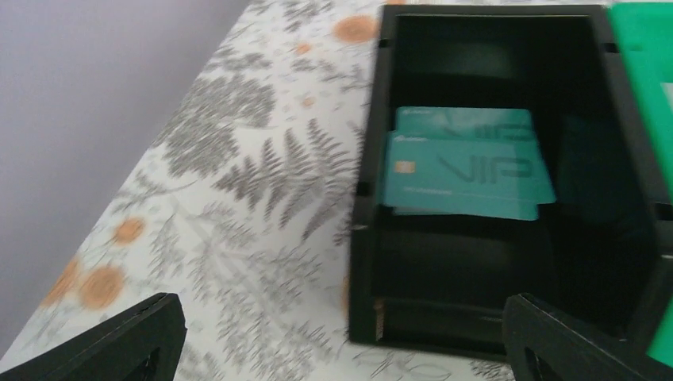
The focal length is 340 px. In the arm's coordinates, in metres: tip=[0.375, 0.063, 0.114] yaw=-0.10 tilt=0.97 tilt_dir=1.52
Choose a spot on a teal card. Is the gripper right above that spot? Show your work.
Teal card: at (449, 176)
Spot straight below the gripper: (357, 343)
Gap right in the image: about 0.058 m
Gap up in the image: about 0.094 m
Image right, in the arm's axes = (cos(yaw), sin(yaw)) = (cos(-0.10), sin(-0.10)) = (0.995, -0.100)
Image up, in the arm's axes = (-sin(yaw), cos(yaw)) = (0.100, 0.995)
Move = gap right * image right + gap up * image up = 0.058 * (0.995, -0.100) + 0.094 * (0.100, 0.995) = (0.067, 0.088) m
Target = tip + move = (0.375, 0.063) + (0.067, 0.088) = (0.442, 0.151) m
Distance to move = sqrt(0.067^2 + 0.088^2) = 0.111 m
Lined up (within 0.02 m)? 0.111 >= 0.02, so no
